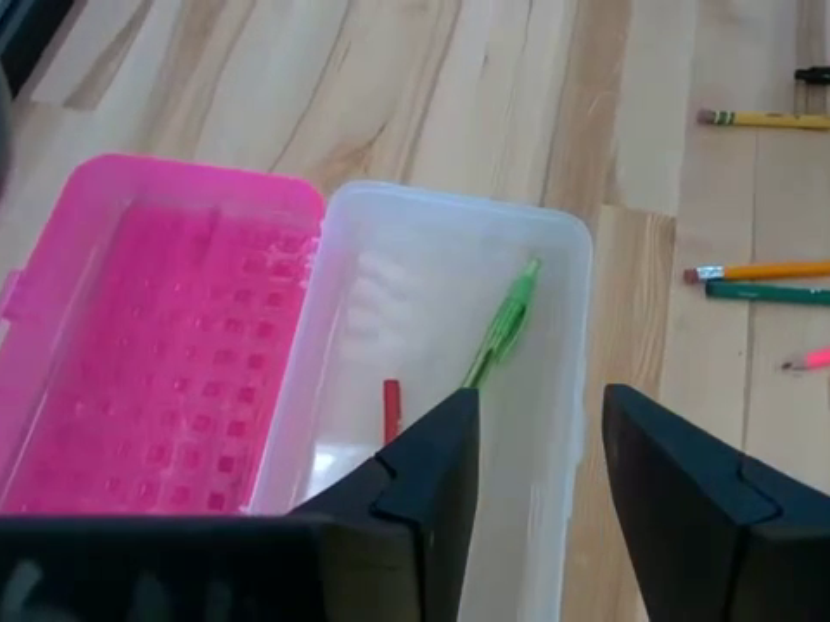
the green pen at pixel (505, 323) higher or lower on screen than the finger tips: Higher.
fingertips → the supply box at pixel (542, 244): 20 centimeters.
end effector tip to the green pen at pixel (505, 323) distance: 18 centimeters.
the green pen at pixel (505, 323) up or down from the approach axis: Down.
